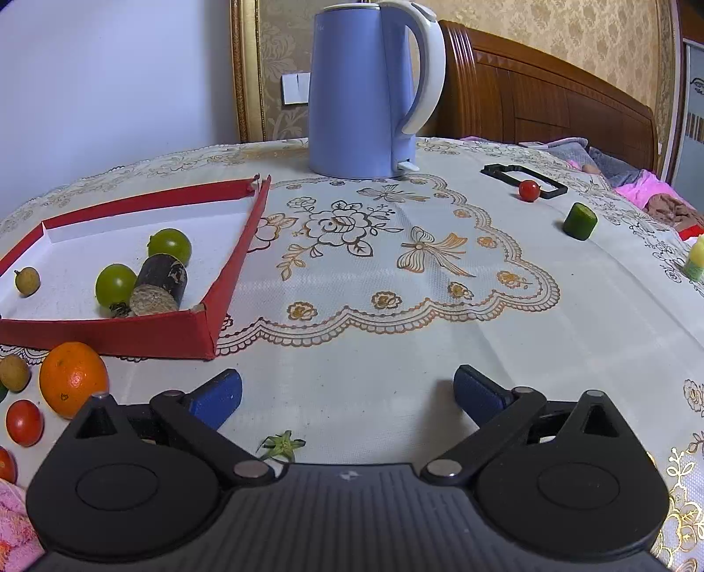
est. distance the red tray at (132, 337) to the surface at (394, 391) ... 0.139 metres.
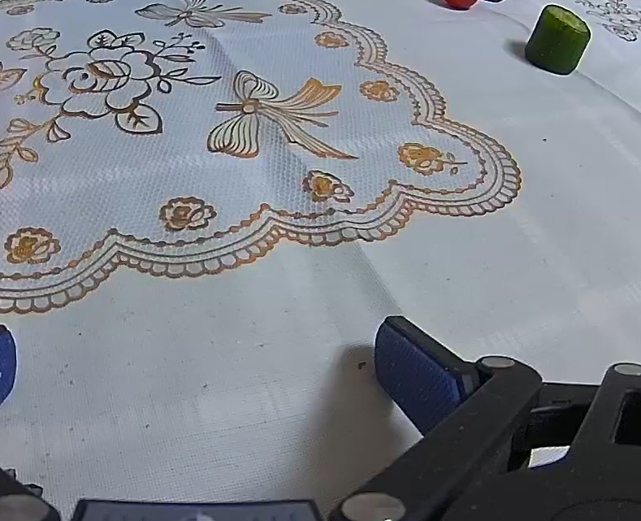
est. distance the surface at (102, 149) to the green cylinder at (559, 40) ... 0.247 metres.
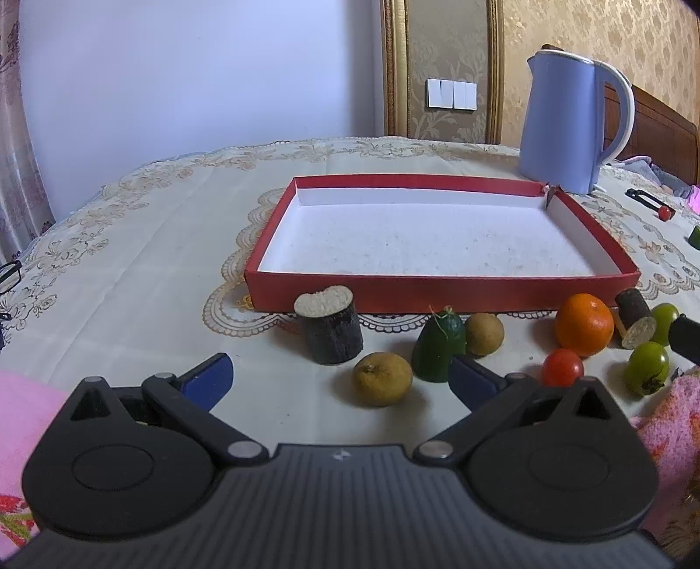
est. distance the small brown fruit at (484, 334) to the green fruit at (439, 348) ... 0.032 metres.
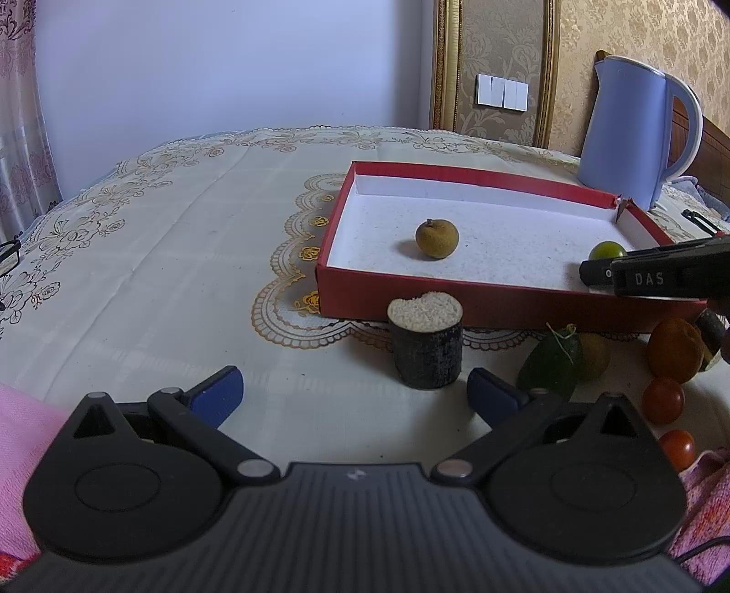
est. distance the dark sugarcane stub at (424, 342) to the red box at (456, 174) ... 0.226 metres.
